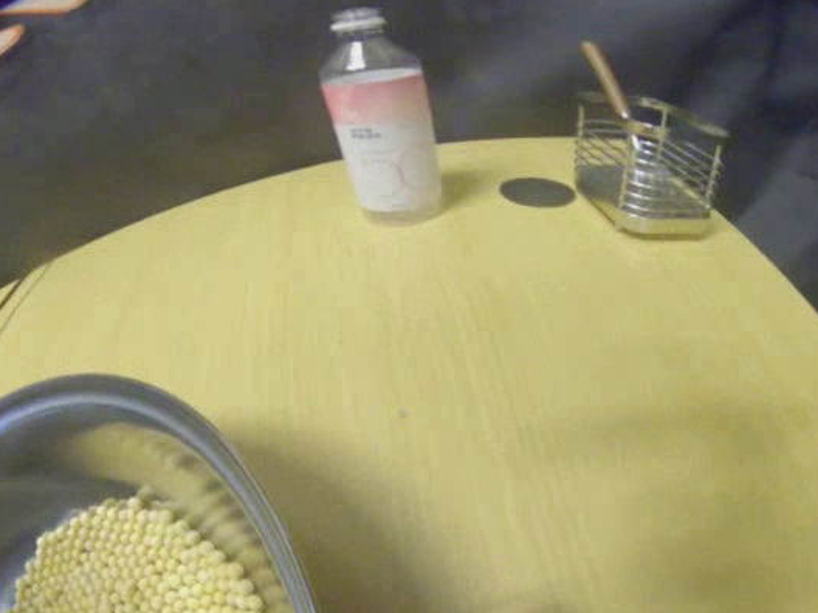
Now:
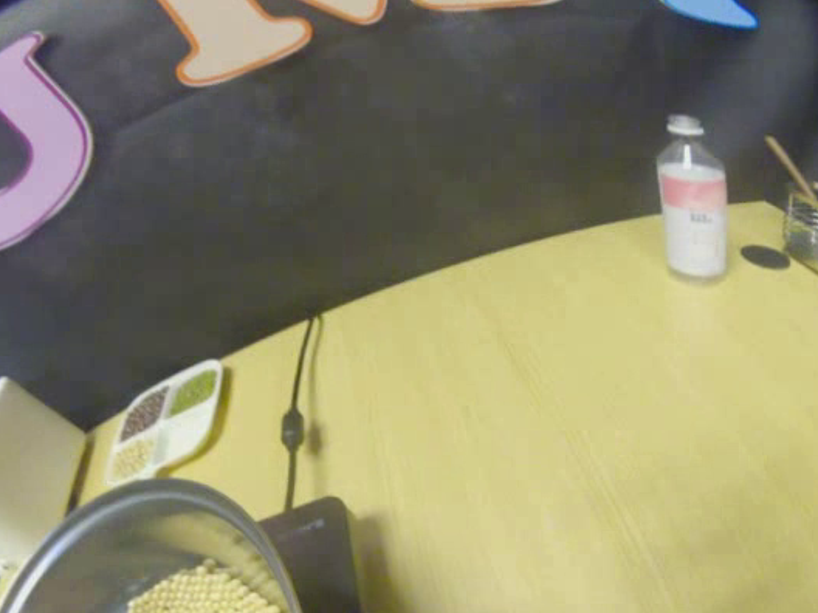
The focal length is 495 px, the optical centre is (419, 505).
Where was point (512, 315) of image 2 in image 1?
[162, 264]
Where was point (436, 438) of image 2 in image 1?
hidden
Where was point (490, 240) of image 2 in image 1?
[214, 177]
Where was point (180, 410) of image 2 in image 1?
out of view
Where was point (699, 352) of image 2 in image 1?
[294, 312]
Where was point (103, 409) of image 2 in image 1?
out of view
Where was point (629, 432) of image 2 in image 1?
hidden
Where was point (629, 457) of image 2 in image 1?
hidden
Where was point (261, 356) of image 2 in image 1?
out of view
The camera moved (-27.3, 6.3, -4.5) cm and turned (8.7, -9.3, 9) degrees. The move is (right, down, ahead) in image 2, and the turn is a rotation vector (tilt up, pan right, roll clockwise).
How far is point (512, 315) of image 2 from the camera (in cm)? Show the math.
In image 1: (162, 264)
Lens distortion: too large to triangulate
Estimated depth: about 43.4 cm
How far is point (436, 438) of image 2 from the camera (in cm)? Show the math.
In image 1: hidden, so can't triangulate
Estimated depth: about 37.6 cm
